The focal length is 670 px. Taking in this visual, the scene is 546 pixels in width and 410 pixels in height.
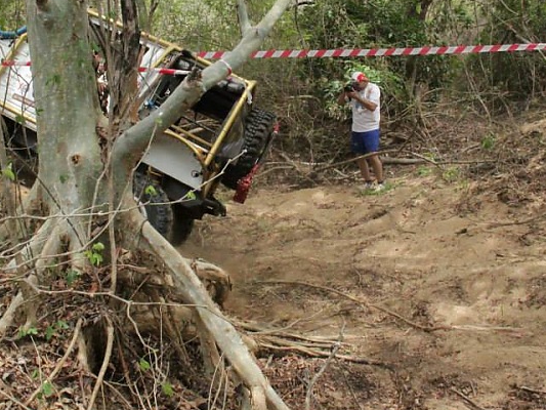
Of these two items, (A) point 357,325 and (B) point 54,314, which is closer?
(B) point 54,314

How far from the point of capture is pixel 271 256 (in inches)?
280

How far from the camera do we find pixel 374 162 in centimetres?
899

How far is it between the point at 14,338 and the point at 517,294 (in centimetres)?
387

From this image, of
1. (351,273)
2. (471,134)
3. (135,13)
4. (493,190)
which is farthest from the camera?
(471,134)

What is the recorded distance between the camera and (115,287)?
408 centimetres

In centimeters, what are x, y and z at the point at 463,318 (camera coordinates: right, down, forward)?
(149, 88, 540)

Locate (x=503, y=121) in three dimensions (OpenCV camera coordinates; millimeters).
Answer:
(3365, -1226, 10048)

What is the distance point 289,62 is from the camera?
34.6 feet

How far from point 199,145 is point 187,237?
1.32 metres

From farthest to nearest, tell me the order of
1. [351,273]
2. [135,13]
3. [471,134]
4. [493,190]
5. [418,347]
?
[471,134]
[493,190]
[351,273]
[418,347]
[135,13]

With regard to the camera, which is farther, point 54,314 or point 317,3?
point 317,3

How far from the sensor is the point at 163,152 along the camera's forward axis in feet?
21.6

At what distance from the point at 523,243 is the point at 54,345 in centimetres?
442

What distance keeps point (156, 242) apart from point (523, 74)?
27.1ft

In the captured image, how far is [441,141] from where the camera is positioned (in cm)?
1004

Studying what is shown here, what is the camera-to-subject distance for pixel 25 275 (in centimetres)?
351

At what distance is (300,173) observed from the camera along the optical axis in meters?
10.1

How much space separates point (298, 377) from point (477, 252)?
8.01 ft

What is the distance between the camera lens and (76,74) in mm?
4152

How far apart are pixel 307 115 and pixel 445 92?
2.38m

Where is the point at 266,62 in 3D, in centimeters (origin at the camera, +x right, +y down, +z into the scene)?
(-10, -229, 1072)

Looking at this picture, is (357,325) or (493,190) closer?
(357,325)
